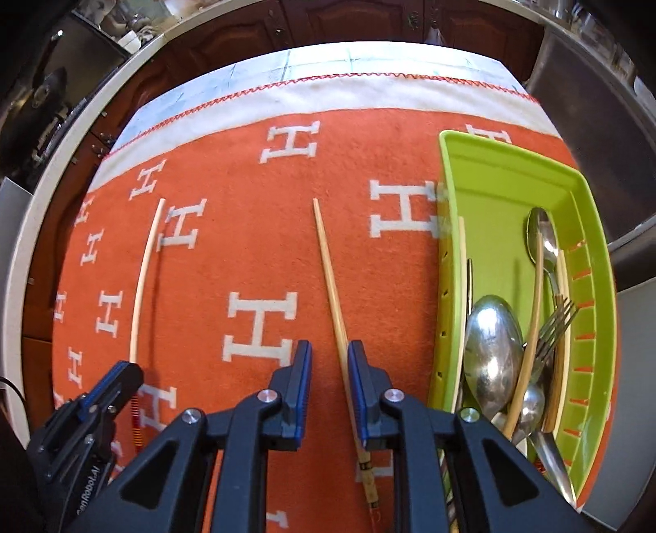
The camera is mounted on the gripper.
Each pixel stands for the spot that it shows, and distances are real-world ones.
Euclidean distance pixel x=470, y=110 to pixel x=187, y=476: 30.3 cm.
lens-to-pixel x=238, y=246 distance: 16.3 cm.
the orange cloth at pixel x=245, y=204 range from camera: 17.1 cm.
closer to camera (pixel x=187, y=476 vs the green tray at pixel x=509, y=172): Pixel x=187, y=476.
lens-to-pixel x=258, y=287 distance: 15.3 cm.
